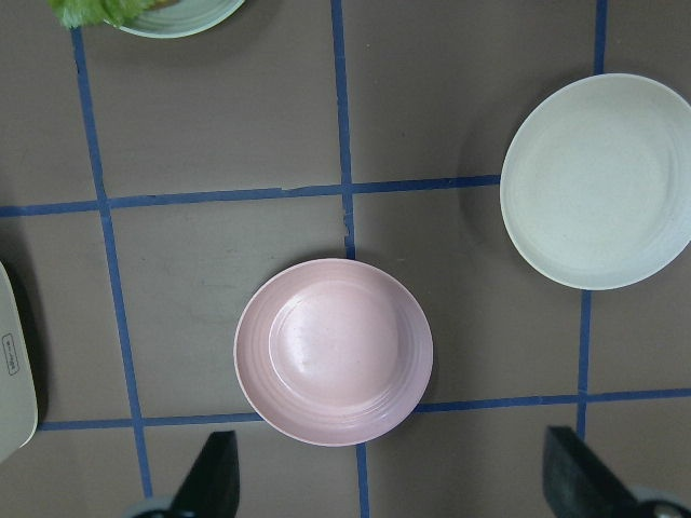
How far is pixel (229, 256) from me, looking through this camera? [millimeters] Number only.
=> 510
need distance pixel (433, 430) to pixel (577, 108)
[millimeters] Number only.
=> 360
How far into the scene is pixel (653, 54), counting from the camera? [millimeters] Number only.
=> 469
